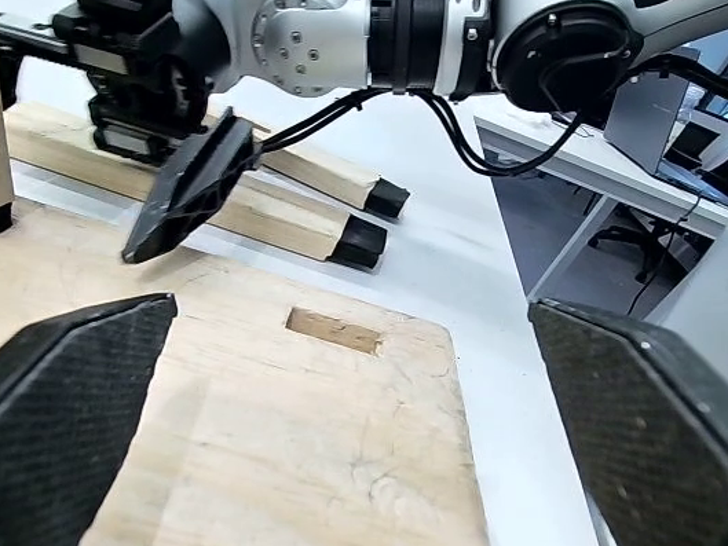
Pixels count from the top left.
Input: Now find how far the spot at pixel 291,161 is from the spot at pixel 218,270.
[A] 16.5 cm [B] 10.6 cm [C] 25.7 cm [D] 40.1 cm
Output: A
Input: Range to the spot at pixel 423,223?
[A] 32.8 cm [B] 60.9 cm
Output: A
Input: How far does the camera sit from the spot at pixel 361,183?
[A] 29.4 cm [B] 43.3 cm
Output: A
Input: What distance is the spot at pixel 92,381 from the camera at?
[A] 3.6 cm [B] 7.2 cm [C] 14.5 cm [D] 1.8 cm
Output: B
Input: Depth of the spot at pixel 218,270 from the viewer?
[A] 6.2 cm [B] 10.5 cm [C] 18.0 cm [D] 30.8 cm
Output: C
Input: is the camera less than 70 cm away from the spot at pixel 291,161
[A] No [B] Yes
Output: B
